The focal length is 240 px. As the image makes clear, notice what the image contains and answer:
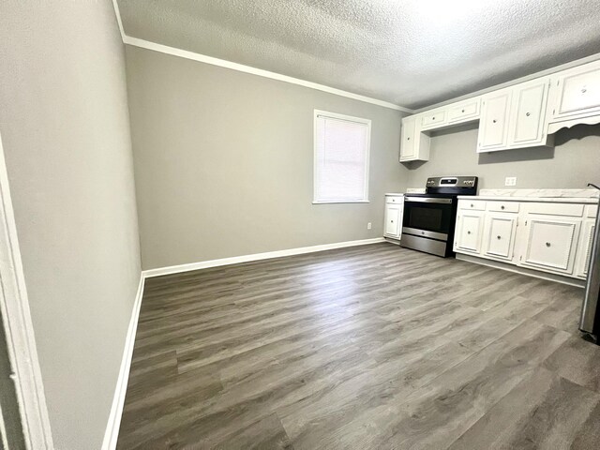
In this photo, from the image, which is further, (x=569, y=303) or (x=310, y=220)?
(x=310, y=220)

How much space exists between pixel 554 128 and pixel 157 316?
179 inches

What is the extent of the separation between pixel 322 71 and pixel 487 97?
232 centimetres

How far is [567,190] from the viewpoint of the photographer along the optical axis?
2832mm

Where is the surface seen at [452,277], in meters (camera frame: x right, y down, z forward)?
(1.79, 0.62, 2.78)

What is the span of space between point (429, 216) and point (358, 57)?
2.53m

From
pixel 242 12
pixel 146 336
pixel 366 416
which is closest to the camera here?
pixel 366 416

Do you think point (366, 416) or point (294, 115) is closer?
point (366, 416)

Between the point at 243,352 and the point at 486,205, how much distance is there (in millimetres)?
3517

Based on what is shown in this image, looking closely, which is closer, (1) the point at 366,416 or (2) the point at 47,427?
(2) the point at 47,427

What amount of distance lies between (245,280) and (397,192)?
3.57 m

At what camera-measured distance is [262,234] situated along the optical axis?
3.42 meters

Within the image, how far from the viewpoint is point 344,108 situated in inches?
154

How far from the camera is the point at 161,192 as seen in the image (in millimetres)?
2734

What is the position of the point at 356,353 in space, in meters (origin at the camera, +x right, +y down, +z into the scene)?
(0.35, 0.80, 1.47)

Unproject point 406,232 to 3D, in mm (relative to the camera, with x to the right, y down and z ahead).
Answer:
(1889, 125, 4199)

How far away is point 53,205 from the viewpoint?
1.94ft

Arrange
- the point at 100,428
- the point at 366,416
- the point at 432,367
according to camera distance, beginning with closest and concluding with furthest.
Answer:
the point at 100,428 < the point at 366,416 < the point at 432,367

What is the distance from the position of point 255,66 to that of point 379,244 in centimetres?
351

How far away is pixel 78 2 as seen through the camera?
916 mm

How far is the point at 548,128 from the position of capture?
277 centimetres

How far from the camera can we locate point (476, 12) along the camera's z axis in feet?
6.78

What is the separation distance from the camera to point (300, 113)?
3514 mm
